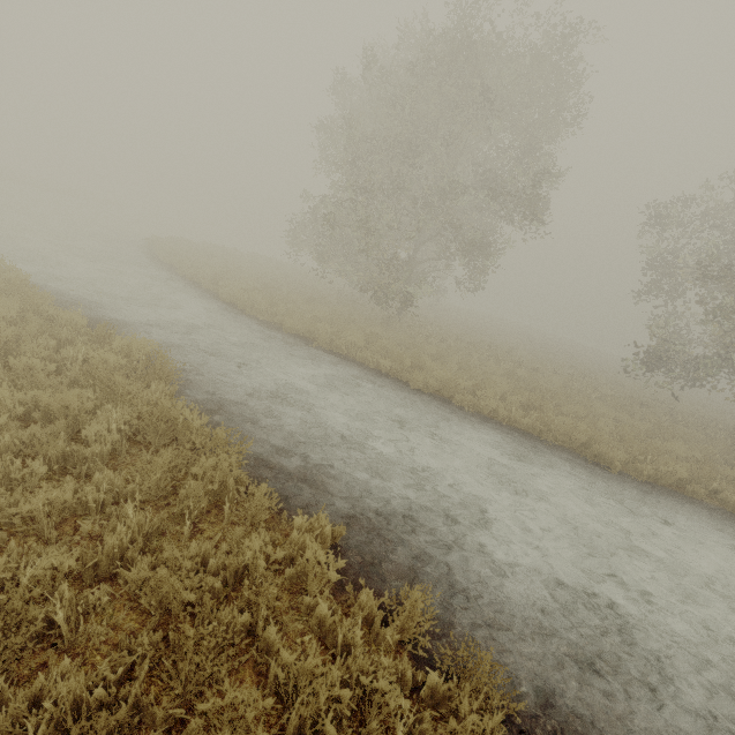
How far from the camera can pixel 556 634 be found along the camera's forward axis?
4.32 m

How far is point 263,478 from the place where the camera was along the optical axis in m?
5.37

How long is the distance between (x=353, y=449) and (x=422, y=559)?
2.59 meters

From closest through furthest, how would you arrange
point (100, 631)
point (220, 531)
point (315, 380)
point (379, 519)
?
point (100, 631) < point (220, 531) < point (379, 519) < point (315, 380)

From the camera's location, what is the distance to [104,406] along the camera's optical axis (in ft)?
17.5

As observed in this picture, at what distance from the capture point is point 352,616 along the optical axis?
139 inches

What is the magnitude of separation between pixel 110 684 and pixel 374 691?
1.87 m

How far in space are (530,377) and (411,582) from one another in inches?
508

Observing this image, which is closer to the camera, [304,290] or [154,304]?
[154,304]

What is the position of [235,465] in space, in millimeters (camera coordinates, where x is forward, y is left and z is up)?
(4799, 1711, -1279)

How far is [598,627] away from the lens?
4618 millimetres

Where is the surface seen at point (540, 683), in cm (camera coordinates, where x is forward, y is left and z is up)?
(365, -172, -313)

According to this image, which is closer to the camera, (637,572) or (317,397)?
(637,572)

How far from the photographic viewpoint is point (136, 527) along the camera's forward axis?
11.6 feet

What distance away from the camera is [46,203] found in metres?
32.6

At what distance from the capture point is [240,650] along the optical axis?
10.2 feet

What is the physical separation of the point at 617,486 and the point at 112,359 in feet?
36.3

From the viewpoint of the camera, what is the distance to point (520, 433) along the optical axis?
409 inches

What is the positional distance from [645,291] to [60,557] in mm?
25014

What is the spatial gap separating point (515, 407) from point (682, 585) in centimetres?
555

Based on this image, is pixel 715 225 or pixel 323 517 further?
pixel 715 225

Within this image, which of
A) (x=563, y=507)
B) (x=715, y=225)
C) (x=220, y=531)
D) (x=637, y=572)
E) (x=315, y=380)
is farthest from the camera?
(x=715, y=225)

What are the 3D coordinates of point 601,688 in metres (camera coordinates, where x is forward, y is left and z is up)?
(3.82, -2.43, -3.33)
